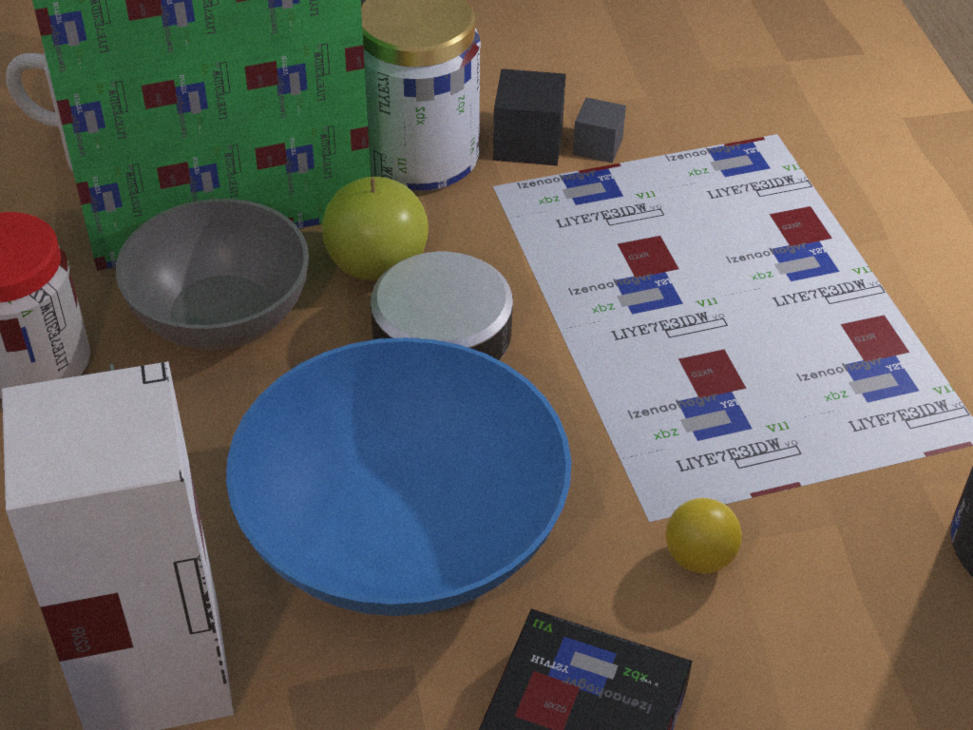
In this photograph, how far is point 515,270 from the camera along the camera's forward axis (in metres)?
0.97

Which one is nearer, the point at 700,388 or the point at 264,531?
the point at 264,531

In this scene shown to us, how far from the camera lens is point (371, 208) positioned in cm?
91.6

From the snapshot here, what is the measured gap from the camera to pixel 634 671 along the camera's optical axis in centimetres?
73.1

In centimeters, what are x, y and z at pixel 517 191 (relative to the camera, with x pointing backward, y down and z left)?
(-102.0, -11.7, -2.1)

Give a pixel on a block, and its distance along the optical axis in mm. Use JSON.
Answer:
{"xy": [599, 129], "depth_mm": 1026}

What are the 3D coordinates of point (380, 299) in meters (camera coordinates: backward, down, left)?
(-0.896, -0.039, 0.063)

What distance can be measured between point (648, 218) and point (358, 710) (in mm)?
409

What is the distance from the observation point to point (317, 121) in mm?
934

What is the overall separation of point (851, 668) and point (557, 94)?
445mm

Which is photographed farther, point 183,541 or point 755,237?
point 755,237

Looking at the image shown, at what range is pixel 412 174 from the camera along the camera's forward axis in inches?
39.39

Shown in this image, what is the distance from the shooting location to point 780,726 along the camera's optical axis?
0.74 m

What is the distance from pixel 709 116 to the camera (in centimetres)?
108.0

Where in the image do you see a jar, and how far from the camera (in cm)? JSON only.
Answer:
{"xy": [422, 90], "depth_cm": 95.2}

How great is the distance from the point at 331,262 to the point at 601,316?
0.18m

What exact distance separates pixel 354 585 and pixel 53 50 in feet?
1.12

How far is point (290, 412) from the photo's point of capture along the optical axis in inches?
32.80
